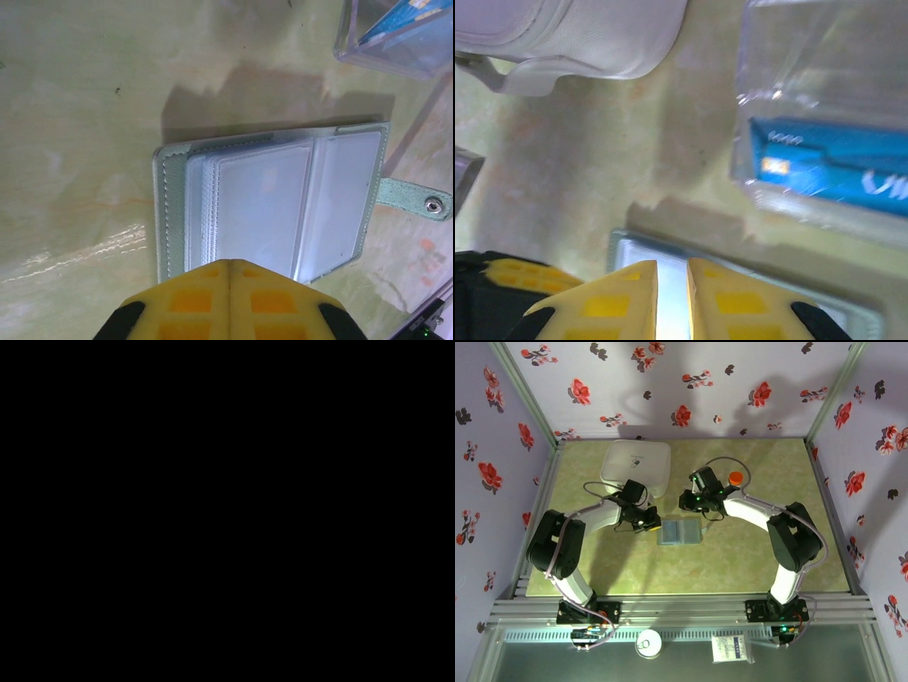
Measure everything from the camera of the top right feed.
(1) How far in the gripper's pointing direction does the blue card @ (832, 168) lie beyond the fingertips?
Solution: That'd be 32mm.
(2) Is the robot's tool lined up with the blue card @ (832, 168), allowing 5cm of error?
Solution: No
